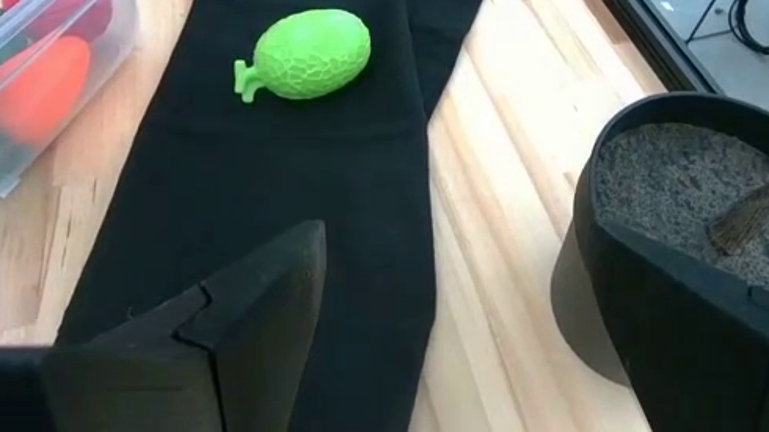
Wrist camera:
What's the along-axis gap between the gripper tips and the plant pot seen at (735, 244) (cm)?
6.8 cm.

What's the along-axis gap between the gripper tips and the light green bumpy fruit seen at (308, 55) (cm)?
19.1 cm.

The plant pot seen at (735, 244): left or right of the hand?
Right.

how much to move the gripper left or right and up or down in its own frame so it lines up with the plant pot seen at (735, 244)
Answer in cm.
Right by 10.7 cm; down by 4.1 cm.

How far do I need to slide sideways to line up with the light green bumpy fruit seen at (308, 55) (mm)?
Left by 72 mm.

